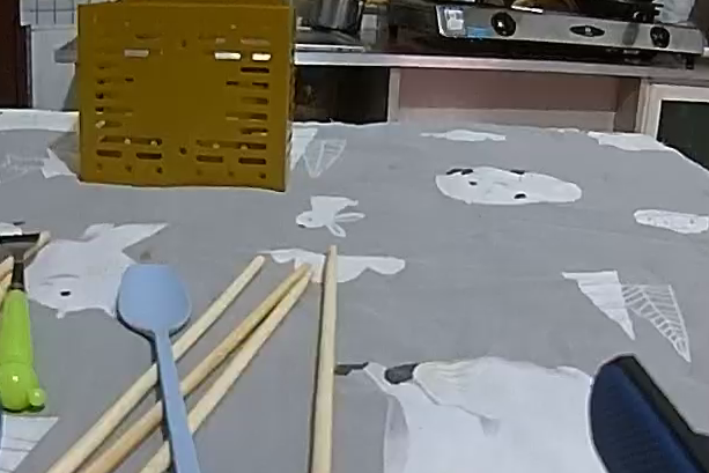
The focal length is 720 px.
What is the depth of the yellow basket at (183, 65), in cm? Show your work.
Physical span ≈ 15.2 cm
Opposite edges: (76, 67), (290, 75)
Span in the image = √((290 − 76)² + (75 − 67)²) = 214 px
Distance = focal length × physical span / span in the image = 720 × 15.2 / 214 = 51.1 cm
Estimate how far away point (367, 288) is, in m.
0.351
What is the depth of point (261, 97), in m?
0.486
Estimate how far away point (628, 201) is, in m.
0.495
